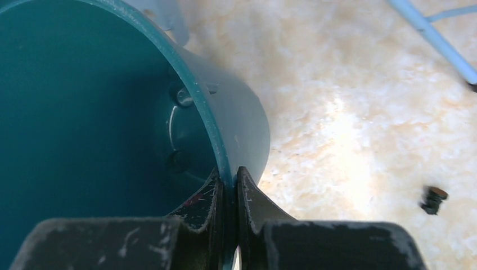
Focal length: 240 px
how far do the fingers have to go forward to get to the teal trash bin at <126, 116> The fingertips would draw even with the teal trash bin at <126, 116> after a forward move of 0.111 metres.
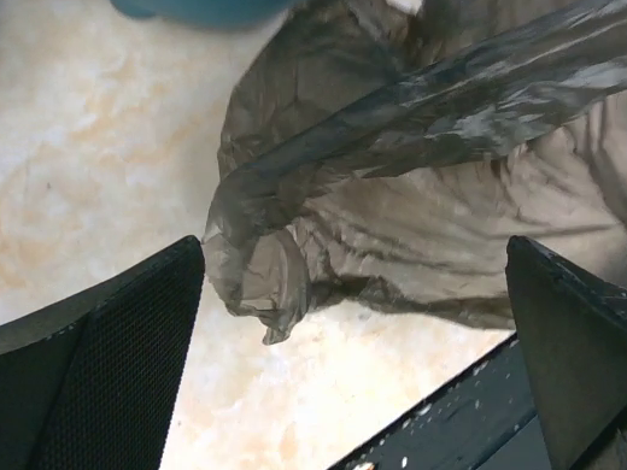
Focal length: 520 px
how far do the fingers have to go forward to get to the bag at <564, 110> The fingertips would draw even with the bag at <564, 110> after a forward move of 0.042 metres.
